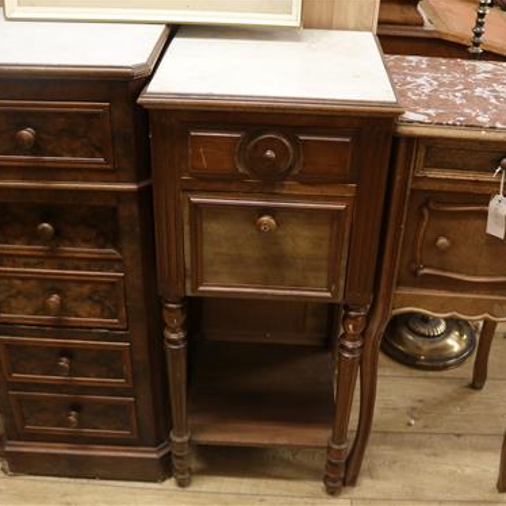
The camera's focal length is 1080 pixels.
> Let me know the depth of the walnut bedside cabinet at (54, 236). Report lengths in centimetres. Just the number.
195
> Please tell me the depth of the veined marble slab at (43, 43) as seen from the camera. Report lengths in centimetres. Just the number.
185
> Looking at this photo, is the white paper tag or the point at (111, 390) farther from where the picture was taken?
point at (111, 390)
> What's the range from the camera to the turned wooden leg at (344, 393)? Report lengths in centimetres. Just the number.
206
